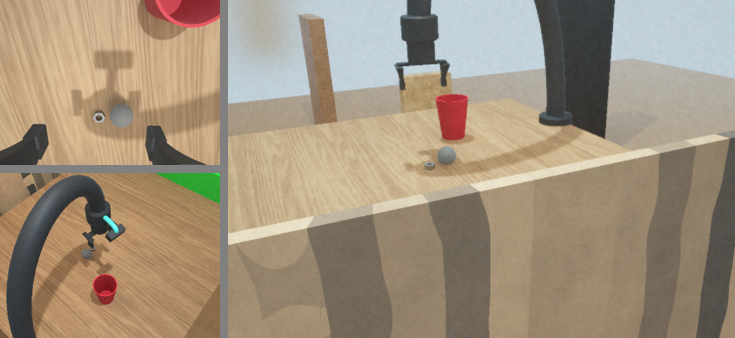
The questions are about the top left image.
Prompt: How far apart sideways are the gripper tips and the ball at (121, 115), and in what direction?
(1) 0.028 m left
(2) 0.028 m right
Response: (2) 0.028 m right

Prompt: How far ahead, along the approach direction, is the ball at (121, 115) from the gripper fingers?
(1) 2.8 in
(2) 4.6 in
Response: (2) 4.6 in

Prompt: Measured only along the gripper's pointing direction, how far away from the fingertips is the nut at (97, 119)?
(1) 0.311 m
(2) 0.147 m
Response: (2) 0.147 m

